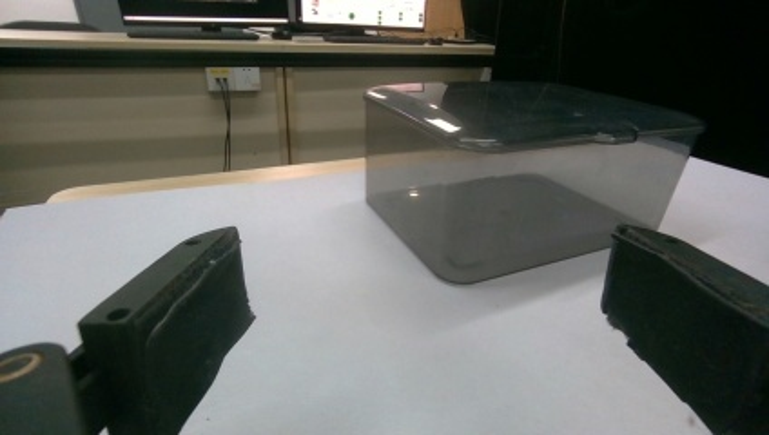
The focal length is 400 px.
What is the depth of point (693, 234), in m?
0.350
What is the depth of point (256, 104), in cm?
139.7
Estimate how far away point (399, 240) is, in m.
0.318
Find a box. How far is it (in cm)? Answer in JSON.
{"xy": [528, 173], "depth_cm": 24.1}
